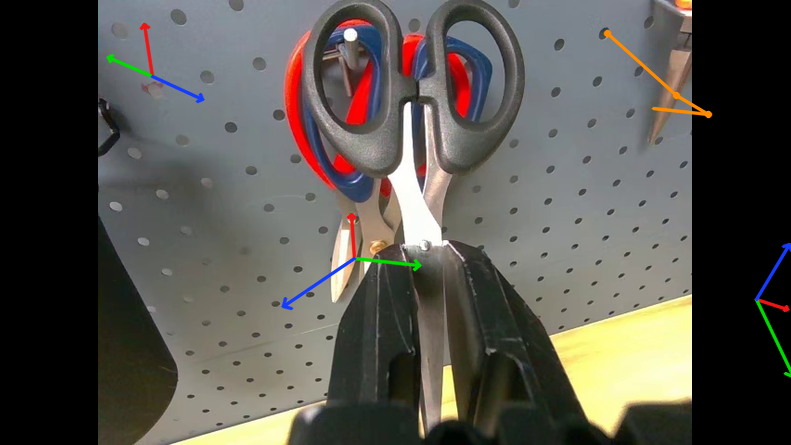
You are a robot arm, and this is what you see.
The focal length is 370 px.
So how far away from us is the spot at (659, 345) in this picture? 309mm
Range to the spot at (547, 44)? 190mm
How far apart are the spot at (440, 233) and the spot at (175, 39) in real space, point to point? 149mm
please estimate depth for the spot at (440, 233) 102mm
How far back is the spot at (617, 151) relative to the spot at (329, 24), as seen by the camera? 135mm
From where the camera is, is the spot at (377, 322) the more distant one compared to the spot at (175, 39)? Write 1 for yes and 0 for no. 0
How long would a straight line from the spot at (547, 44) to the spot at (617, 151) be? 94mm
